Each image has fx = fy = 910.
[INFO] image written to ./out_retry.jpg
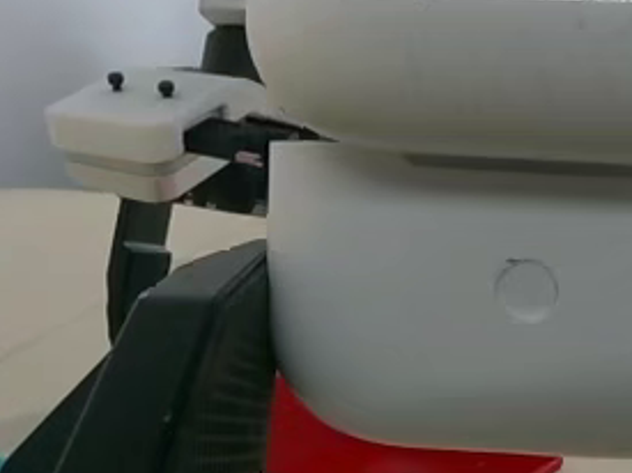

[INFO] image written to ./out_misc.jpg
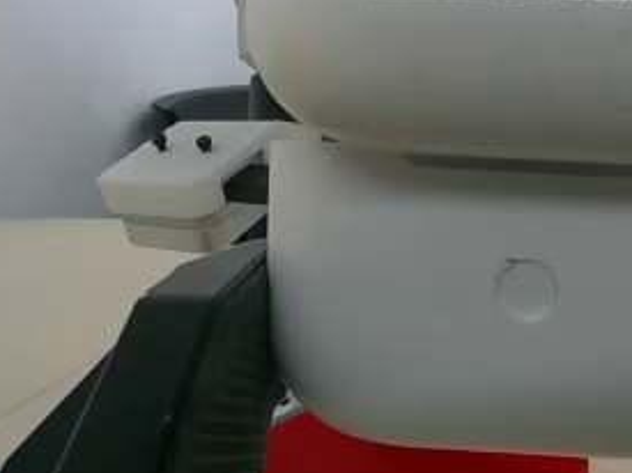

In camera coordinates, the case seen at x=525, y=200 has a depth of 3 inches.
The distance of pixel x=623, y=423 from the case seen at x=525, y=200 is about 1 inch.
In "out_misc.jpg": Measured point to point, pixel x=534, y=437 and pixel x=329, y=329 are 1 inch apart.
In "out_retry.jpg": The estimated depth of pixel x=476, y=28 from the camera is 3 inches.
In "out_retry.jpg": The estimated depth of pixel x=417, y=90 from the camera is 3 inches.
